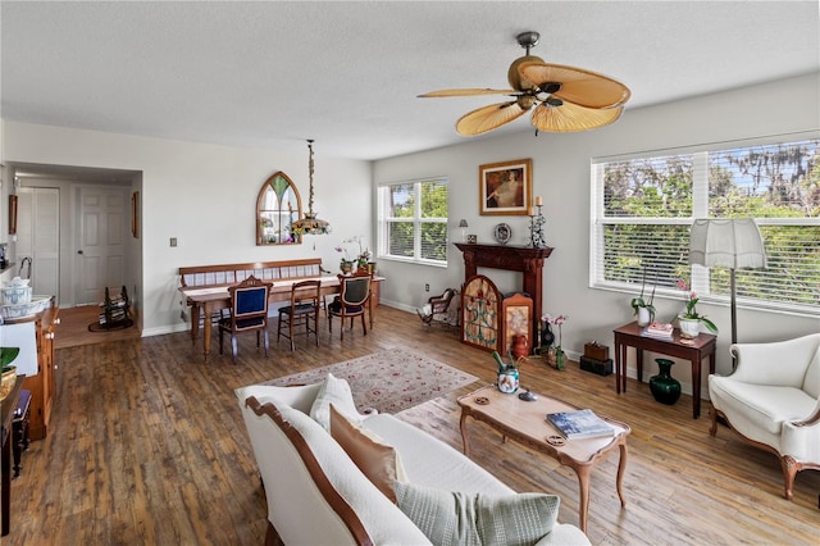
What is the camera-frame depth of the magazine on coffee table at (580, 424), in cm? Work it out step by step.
Edge pixels: (546, 416), (614, 433)
Physical size across the line of sight ≈ 37.2 cm
Size in pixels = √((614 − 546)² + (433 − 416)²) = 70 px
Focal length ≈ 420 px
Distance = focal length × physical size / size in pixels = 420 × 37.2 / 70 = 223.2 cm
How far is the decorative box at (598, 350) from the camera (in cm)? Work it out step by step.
Edge pixels: (583, 347), (609, 354)
Physical size across the line of sight ≈ 26.6 cm
Size in pixels = √((609 − 583)² + (354 − 347)²) = 27 px
Distance = focal length × physical size / size in pixels = 420 × 26.6 / 27 = 413.8 cm
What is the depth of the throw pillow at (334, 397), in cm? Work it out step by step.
Edge pixels: (331, 373), (349, 418)
Physical size across the line of sight ≈ 23.5 cm
Size in pixels = √((349 − 331)² + (418 − 373)²) = 48 px
Distance = focal length × physical size / size in pixels = 420 × 23.5 / 48 = 205.6 cm
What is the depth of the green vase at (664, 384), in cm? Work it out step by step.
Edge pixels: (657, 358), (670, 405)
Physical size across the line of sight ≈ 40.4 cm
Size in pixels = √((670 − 657)² + (405 − 358)²) = 49 px
Distance = focal length × physical size / size in pixels = 420 × 40.4 / 49 = 346.3 cm
